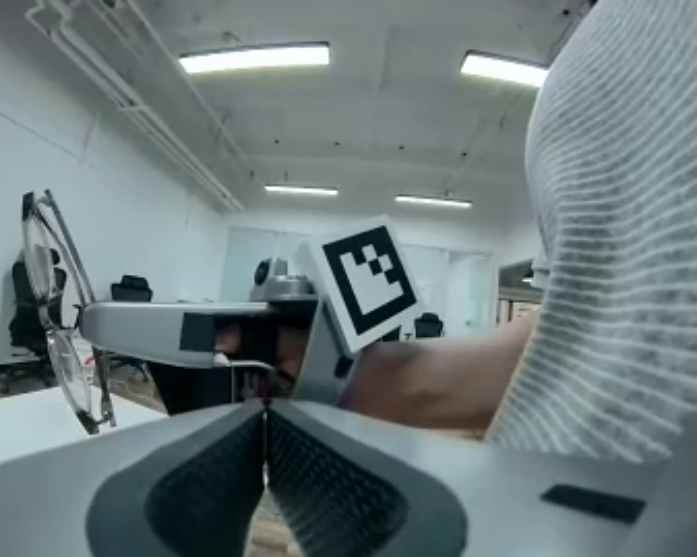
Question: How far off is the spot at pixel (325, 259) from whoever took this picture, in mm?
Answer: 174 mm

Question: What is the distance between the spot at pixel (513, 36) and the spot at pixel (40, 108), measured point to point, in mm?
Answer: 4381 mm

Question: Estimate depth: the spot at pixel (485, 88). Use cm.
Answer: 322.1 cm

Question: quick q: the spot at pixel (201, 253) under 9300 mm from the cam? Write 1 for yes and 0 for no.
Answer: 1

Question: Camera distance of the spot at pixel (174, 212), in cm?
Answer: 395.0 cm

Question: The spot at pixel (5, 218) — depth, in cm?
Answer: 148.8 cm

